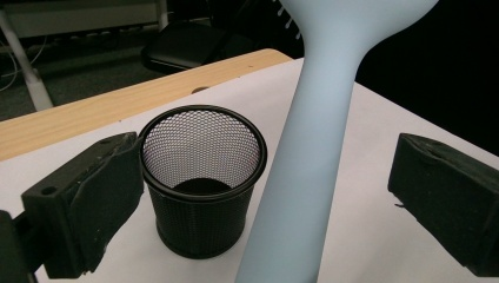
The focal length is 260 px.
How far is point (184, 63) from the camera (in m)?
0.903
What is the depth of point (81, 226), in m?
0.060
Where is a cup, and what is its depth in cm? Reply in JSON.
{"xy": [203, 149], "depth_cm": 23.6}
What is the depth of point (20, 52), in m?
1.201
